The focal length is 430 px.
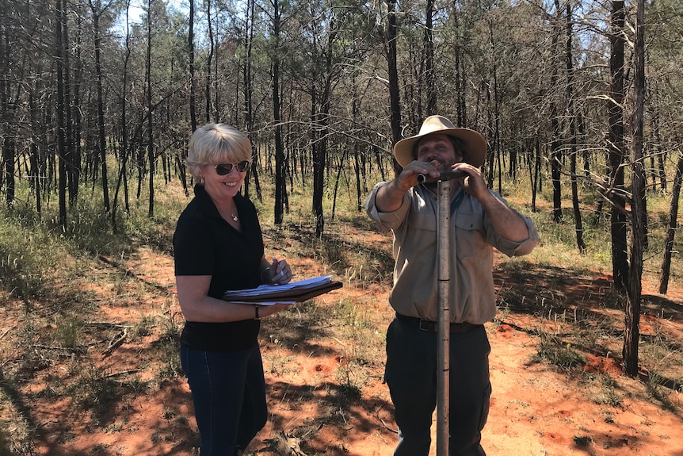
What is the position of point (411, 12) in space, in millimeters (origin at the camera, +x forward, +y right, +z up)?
(6418, 1043, 3204)

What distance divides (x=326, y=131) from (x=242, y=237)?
750 cm

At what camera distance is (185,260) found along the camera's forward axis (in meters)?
1.45

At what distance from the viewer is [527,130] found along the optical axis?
5391 millimetres

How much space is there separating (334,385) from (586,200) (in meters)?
14.1

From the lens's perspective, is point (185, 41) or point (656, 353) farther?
point (185, 41)

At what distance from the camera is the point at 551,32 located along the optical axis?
4.36 meters

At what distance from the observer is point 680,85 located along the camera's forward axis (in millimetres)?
6359

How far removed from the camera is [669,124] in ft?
16.1

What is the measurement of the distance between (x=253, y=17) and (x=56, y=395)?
10.5m

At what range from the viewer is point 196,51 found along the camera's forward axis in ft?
48.1

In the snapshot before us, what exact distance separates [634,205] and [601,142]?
1.26m

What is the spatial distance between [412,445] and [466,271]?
776mm

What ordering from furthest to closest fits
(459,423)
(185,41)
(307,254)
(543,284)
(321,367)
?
1. (185,41)
2. (307,254)
3. (543,284)
4. (321,367)
5. (459,423)

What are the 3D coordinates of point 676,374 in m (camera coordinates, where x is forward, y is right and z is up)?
(3.57, 2.77, -1.21)

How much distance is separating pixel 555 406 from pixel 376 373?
137 centimetres

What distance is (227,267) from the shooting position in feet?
5.17

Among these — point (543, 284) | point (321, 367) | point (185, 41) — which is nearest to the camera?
point (321, 367)

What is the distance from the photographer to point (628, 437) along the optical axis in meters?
2.78

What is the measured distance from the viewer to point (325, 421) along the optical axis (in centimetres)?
299

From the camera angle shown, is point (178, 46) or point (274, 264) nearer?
point (274, 264)

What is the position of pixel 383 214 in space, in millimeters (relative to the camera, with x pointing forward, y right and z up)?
(1688, 163, 53)

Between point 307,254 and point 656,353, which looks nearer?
point 656,353
